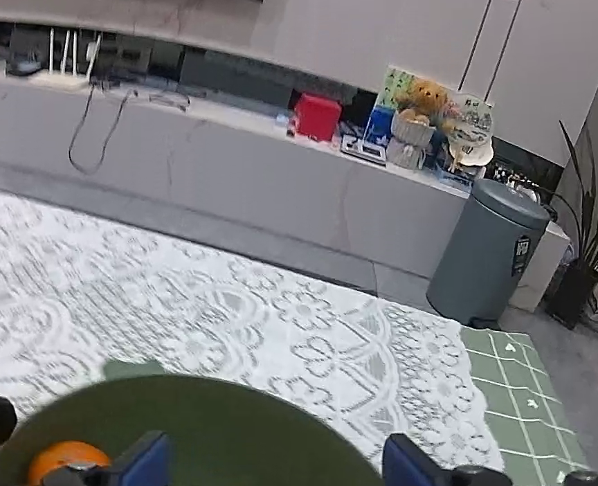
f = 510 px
**Depth reading at point (347, 174)? Round it. Reply in plain English.**
Its depth is about 5 feet.

**Estimate the distance between the camera and point (153, 23). Round it. Reply in plain English.**
Close to 5 feet.

**Taking depth into account, what's the distance between point (182, 365) and point (153, 23)? Round it. Reply in plain English.**
My estimate is 5 feet.

**So is point (200, 456) further from the camera than 2 feet, would you say?**
Nope.

**In the actual world, point (200, 456) is how far from point (347, 174)? Round it. Reply in plain English.**
About 4 feet, straight-line.

